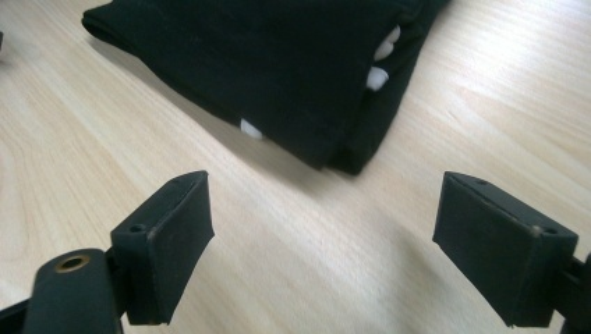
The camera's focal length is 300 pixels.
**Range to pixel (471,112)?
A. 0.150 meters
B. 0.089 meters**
A. 0.150 meters

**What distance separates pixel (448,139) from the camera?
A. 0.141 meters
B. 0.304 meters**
A. 0.141 meters

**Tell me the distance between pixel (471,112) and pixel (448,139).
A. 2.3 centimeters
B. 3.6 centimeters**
A. 2.3 centimeters

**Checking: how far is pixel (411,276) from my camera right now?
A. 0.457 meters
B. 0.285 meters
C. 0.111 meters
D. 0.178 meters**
C. 0.111 meters

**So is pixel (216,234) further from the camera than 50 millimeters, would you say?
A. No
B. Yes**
B. Yes

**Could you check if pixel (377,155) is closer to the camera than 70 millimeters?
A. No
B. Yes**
A. No

